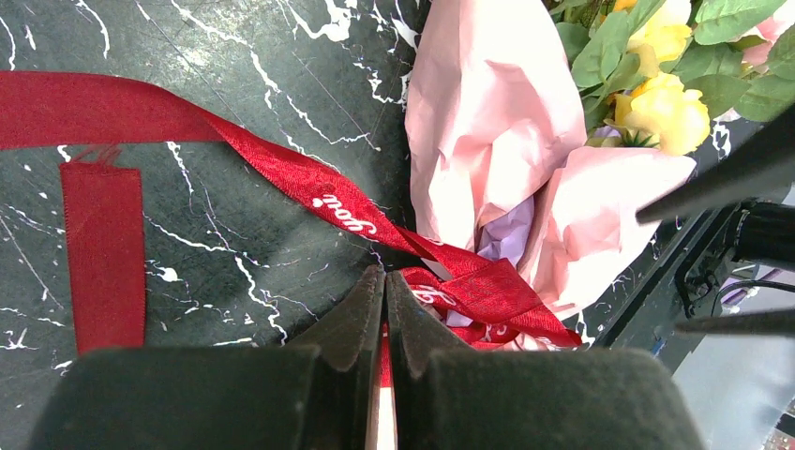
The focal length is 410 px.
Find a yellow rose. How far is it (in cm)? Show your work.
Pixel: (661, 112)
Edge pixels: (630, 94), (708, 134)
Size in pixels = sqrt((708 - 630)^2 + (134 - 94)^2) = 88 px
True size: about 4.3 cm
Depth = focal length * true size / size in pixels = 410 * 4.3 / 88 = 20.0 cm
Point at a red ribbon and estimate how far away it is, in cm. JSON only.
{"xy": [67, 108], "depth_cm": 14.6}
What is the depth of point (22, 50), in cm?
13.7
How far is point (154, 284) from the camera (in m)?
0.173
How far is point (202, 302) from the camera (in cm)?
18.3
